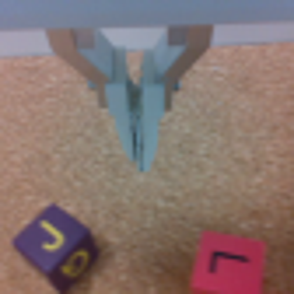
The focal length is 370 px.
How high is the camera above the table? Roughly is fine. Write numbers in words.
nine inches
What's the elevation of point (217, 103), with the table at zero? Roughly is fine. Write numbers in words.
zero inches
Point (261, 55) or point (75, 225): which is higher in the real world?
point (75, 225)
